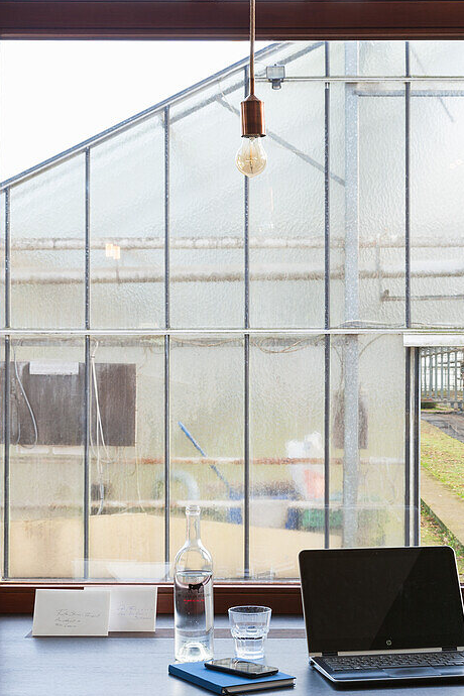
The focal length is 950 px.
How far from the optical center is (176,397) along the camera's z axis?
2.46 meters

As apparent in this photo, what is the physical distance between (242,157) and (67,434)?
94 centimetres

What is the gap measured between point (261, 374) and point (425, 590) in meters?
0.76

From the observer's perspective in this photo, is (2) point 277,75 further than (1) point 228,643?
Yes

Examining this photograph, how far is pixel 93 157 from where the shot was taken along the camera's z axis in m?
2.47

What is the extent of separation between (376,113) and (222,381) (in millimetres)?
804

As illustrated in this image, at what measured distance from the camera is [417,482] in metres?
2.42

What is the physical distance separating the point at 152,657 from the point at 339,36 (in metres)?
1.53

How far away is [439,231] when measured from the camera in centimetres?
244

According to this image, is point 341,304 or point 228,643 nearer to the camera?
point 228,643

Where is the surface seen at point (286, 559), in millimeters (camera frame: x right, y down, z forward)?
(140, 539, 2410)

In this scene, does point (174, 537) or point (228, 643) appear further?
point (174, 537)

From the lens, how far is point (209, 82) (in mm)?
2452

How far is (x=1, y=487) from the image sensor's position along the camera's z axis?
95.5 inches

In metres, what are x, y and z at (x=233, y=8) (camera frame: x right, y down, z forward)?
(0.00, -0.84, 2.37)

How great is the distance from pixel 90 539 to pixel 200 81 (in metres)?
1.20

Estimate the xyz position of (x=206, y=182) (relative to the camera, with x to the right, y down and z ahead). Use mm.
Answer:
(-66, -432, 2499)

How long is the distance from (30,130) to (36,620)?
120 centimetres

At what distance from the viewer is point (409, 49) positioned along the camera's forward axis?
7.93 feet

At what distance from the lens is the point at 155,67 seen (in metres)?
2.44

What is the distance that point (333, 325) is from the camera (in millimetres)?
2467
